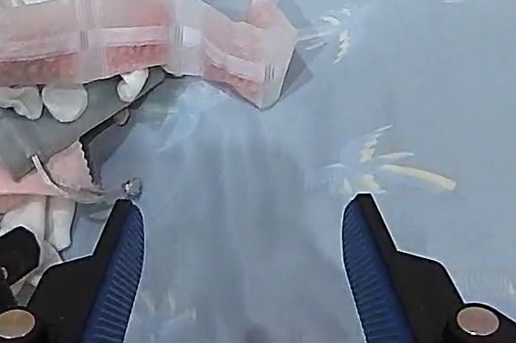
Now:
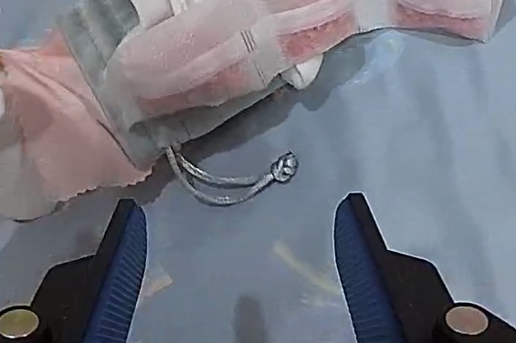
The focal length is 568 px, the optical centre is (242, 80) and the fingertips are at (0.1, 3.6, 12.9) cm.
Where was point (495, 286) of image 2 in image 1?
[248, 320]
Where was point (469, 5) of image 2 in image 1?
[246, 67]
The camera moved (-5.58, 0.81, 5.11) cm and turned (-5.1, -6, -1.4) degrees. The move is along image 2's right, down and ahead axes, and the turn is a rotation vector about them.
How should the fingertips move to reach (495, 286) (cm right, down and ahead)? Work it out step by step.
Same point in image 1: (248, 320)
Lens distortion: too large to triangulate
Depth ≈ 15.5 cm
Right of the camera ≈ 7.8 cm
Down from the camera ≈ 6.4 cm
Offset = (right, down, depth) − fingertips = (7.8, 6.4, 15.5) − (0.1, 3.6, 12.9) = (7.7, 2.8, 2.6) cm
Is that point where the fingertips would close? no
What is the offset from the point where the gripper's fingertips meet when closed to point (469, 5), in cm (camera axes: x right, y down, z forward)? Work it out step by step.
Same point in image 1: (246, 67)
Lens distortion: too large to triangulate
Depth ≈ 19.7 cm
Right of the camera ≈ 8.4 cm
Down from the camera ≈ -2.8 cm
Offset = (right, down, depth) − fingertips = (8.4, -2.8, 19.7) − (0.1, 3.6, 12.9) = (8.3, -6.4, 6.8) cm
Is that point where the fingertips would close? no
